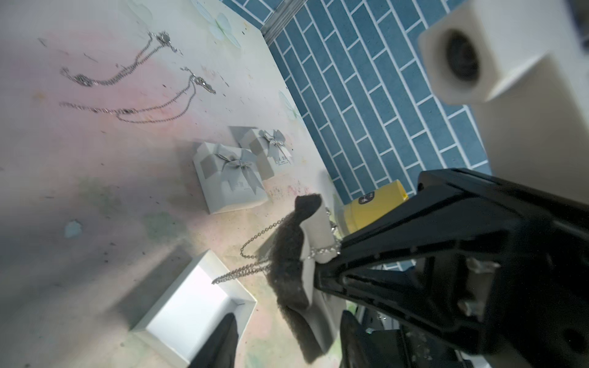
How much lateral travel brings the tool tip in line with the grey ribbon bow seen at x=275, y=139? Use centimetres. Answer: The horizontal offset in the image from the tool tip to the grey ribbon bow seen at x=275, y=139 is 2.1 cm to the left.
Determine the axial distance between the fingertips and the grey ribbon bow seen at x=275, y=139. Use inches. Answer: Measured along the approach axis, the fingertips are short of the grey ribbon bow seen at x=275, y=139 by 10.7 in.
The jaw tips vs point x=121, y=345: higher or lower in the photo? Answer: The jaw tips are higher in the photo.
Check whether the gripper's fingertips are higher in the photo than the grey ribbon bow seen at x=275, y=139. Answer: No.
